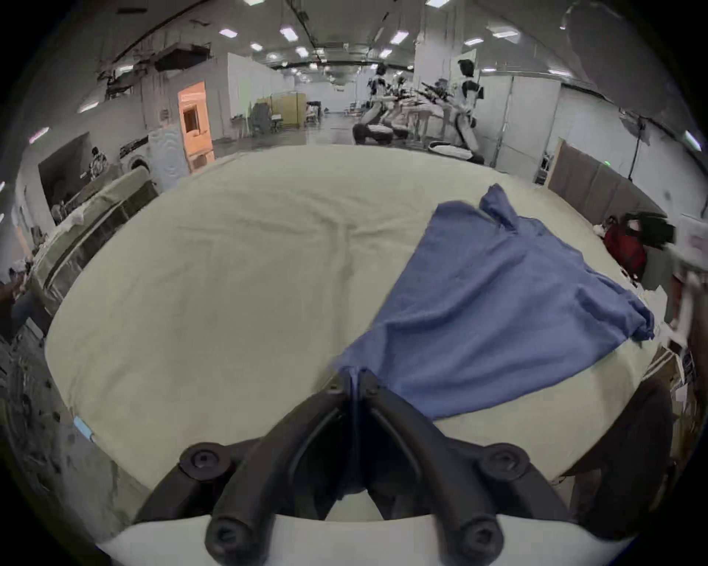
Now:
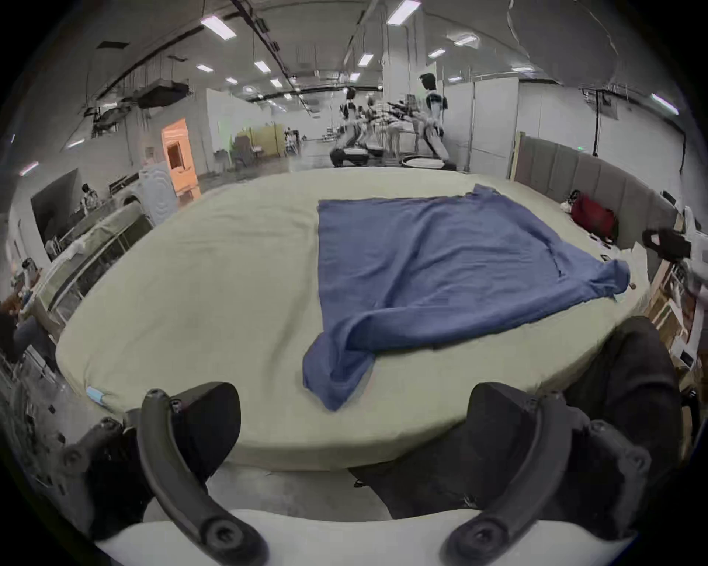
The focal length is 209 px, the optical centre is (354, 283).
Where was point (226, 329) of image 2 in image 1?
[227, 390]
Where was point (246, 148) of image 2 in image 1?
[265, 116]
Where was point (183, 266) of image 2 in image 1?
[175, 268]
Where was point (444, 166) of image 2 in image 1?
[472, 157]
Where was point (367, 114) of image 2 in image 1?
[396, 92]
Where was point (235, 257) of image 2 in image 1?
[238, 265]
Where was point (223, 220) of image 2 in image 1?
[228, 203]
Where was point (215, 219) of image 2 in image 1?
[219, 199]
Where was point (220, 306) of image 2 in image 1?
[218, 349]
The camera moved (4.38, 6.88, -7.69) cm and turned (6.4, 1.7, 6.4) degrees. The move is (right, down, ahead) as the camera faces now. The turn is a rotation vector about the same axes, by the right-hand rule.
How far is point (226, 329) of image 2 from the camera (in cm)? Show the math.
Same point in image 1: (227, 390)
Lens distortion: too large to triangulate
Depth ~ 20.9 cm
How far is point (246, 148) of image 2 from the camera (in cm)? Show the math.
Same point in image 1: (265, 116)
Lens distortion: too large to triangulate
Depth ~ 495.9 cm
